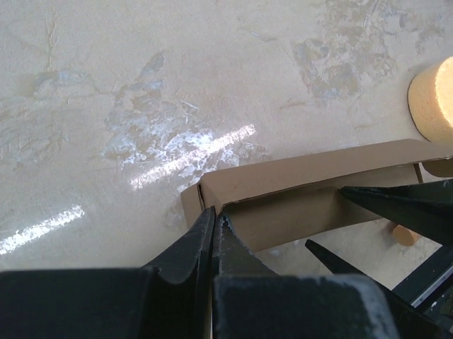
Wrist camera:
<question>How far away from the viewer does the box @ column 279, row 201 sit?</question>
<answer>I'd estimate 18.5 cm.</answer>
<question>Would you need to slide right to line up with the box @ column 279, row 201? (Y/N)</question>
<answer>Y</answer>
